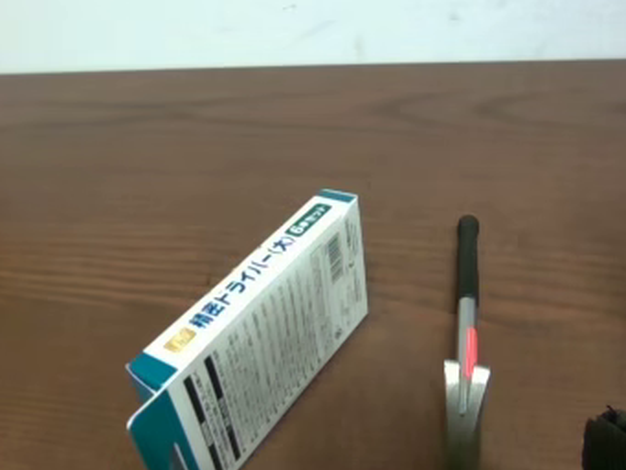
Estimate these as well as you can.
nearer item, the spot at pixel (333, 224) vs the spot at pixel (290, 48): the spot at pixel (333, 224)
further back: the spot at pixel (447, 274) or the spot at pixel (432, 103): the spot at pixel (432, 103)
farther of the spot at pixel (279, 4) and the spot at pixel (562, 436): the spot at pixel (279, 4)
the spot at pixel (623, 388) camera depth: 284 mm
d(the spot at pixel (290, 48), the spot at pixel (279, 4)): 45 mm
